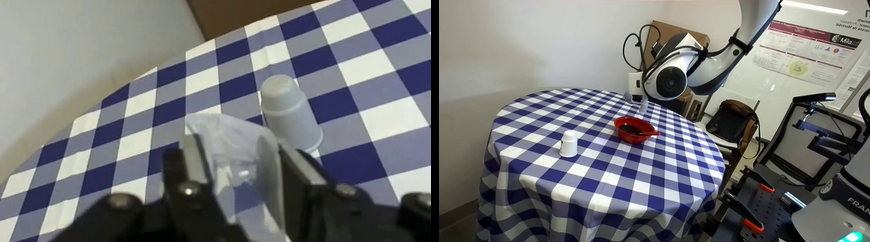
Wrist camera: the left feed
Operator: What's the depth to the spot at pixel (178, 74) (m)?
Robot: Approximately 0.66 m.
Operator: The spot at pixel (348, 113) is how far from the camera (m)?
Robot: Approximately 0.47 m.
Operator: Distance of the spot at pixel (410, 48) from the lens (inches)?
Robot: Approximately 20 in.
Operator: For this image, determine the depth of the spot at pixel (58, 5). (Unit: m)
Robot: Approximately 0.85 m.
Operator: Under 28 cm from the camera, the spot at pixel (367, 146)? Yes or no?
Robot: No.
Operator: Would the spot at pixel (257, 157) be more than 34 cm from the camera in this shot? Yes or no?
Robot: No.
